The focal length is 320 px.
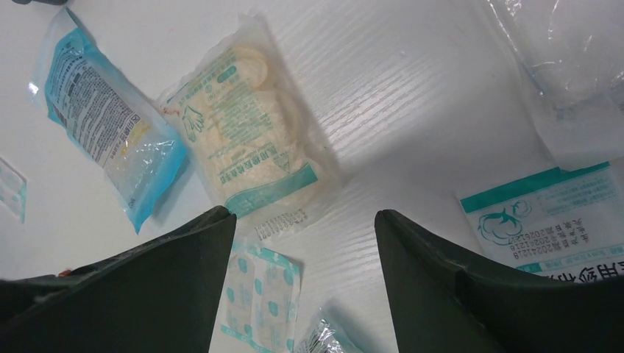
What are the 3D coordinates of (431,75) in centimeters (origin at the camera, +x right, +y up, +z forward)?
(5.8, 4.8, 15.1)

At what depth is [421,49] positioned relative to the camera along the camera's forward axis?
15.1 cm

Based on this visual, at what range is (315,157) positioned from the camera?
18.0cm

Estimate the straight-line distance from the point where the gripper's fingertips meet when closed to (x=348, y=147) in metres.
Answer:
0.05

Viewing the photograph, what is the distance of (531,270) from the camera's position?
5.95 inches

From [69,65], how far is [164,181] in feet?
0.40

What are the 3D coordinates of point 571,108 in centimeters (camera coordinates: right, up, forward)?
(11.0, 2.8, 13.1)

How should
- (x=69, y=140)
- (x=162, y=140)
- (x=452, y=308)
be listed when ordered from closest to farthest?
(x=452, y=308) < (x=162, y=140) < (x=69, y=140)

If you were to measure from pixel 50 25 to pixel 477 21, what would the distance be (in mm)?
314

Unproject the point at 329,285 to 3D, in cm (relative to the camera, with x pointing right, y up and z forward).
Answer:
(1.3, -7.1, 20.3)

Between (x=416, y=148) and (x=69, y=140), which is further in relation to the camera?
(x=69, y=140)

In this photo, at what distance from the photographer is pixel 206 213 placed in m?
0.13

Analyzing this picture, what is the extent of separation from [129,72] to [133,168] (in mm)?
74

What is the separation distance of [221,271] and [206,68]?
126mm

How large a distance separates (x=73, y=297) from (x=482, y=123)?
0.16 meters

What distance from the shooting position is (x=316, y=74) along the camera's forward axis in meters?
0.18

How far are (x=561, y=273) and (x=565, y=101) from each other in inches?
3.10

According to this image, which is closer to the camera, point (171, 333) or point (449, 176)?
point (171, 333)

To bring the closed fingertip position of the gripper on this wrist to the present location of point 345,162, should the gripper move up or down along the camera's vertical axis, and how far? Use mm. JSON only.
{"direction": "up", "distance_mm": 25}

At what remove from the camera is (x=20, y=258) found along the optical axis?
0.39m

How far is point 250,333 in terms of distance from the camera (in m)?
0.24

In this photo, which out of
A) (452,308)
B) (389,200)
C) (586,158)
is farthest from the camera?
(389,200)

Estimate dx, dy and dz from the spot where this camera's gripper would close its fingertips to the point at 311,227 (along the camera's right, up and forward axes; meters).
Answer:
(0.004, -0.015, 0.050)

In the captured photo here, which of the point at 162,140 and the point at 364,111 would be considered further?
the point at 162,140

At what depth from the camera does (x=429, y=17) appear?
5.77 inches

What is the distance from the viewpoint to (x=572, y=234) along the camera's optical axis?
0.462 ft

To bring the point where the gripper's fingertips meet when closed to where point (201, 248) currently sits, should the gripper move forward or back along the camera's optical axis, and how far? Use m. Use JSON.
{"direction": "back", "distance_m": 0.044}
